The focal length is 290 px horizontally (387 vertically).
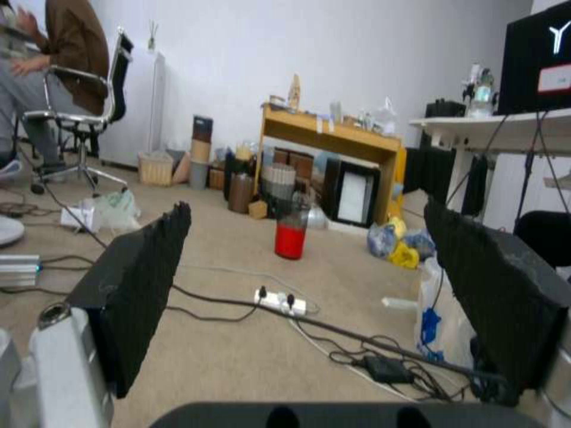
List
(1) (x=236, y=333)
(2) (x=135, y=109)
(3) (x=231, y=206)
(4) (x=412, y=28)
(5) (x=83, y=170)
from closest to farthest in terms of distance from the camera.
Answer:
(1) (x=236, y=333), (5) (x=83, y=170), (3) (x=231, y=206), (2) (x=135, y=109), (4) (x=412, y=28)

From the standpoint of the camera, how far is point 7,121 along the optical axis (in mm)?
1650

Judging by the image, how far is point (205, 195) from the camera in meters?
2.784

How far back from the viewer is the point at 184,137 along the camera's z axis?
3393 millimetres

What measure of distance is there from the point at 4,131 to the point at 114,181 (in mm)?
650

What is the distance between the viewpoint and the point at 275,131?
2.831 meters

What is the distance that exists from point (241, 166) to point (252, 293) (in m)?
1.537

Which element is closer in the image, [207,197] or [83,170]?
[83,170]

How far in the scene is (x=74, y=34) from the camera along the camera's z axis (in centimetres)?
169.9

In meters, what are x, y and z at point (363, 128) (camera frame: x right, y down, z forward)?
(0.746, -0.606, 2.807)

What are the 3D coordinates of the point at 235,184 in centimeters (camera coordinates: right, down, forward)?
(-43.8, -17.4, 246.7)

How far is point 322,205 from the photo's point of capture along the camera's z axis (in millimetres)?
3024

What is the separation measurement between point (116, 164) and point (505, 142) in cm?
329.8

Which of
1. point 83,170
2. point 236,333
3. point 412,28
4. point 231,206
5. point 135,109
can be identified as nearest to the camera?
point 236,333

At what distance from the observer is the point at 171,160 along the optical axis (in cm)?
272.9

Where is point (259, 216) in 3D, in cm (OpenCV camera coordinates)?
(-23.6, 2.9, 248.0)

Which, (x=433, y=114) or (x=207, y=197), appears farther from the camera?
(x=433, y=114)

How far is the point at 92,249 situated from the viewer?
1.311 metres

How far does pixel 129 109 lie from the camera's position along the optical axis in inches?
117.66

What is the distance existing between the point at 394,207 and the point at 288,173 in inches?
51.99

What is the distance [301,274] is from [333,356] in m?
0.612

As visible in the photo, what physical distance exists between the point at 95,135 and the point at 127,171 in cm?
99.8

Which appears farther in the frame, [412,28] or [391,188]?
[412,28]
